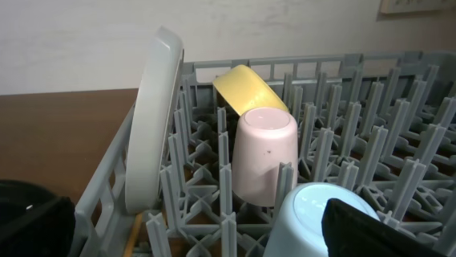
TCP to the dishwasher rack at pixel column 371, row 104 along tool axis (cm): 27.4
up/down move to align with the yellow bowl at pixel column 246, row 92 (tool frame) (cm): down: 3.2
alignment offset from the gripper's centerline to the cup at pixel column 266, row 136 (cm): right: 6.4, then down: 4.9
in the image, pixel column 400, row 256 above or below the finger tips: below
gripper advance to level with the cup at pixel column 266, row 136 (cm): 14.4
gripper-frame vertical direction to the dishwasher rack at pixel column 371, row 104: down
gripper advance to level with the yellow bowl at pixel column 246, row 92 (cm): 21.9
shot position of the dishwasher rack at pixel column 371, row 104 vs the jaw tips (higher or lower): higher
